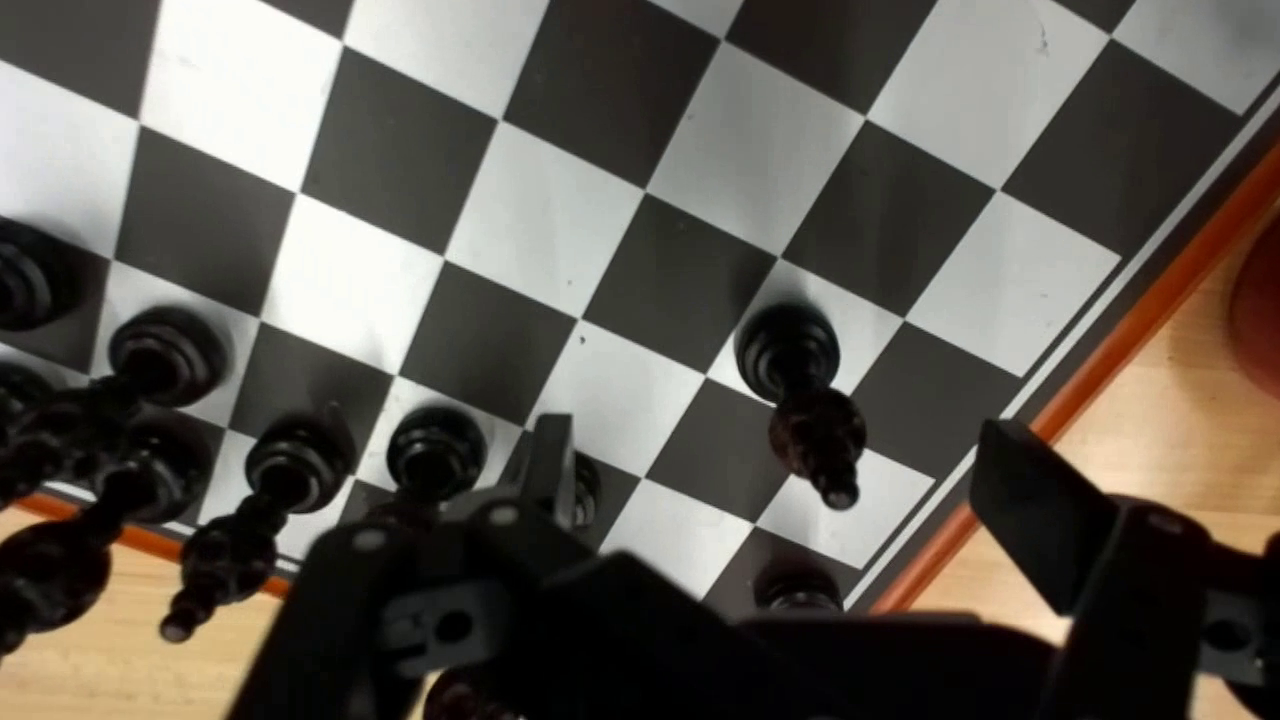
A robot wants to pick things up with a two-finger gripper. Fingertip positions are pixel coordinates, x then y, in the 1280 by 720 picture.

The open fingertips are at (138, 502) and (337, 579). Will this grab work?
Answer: Yes

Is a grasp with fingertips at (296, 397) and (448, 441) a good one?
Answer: No

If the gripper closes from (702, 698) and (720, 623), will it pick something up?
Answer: No

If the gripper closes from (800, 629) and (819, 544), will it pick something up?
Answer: Yes

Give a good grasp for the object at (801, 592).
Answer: [[798, 618], [805, 553]]

